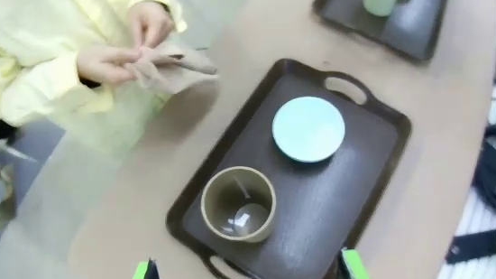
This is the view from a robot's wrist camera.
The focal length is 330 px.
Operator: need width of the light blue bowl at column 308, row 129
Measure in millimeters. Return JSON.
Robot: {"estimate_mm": 116}
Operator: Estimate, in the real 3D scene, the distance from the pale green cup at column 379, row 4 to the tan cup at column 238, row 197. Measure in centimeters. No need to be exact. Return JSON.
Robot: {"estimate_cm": 51}
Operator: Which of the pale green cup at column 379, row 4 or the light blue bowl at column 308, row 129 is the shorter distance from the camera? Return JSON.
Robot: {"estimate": "light blue bowl"}
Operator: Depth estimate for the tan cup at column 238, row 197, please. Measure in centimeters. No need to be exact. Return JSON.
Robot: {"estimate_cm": 48}
